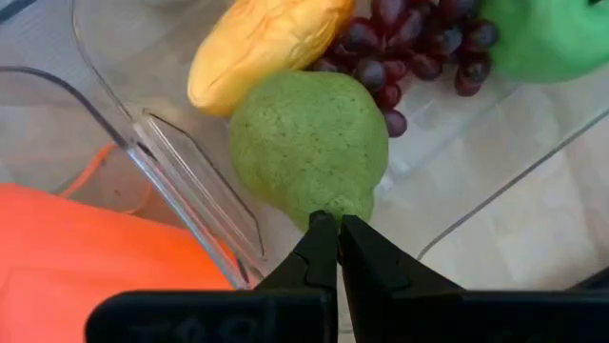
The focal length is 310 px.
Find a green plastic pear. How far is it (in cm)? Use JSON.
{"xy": [309, 139], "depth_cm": 11.5}
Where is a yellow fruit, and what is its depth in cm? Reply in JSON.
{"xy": [271, 34], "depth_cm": 14.7}
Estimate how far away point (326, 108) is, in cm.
11.6
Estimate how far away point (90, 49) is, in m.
0.21
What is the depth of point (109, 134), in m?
0.21
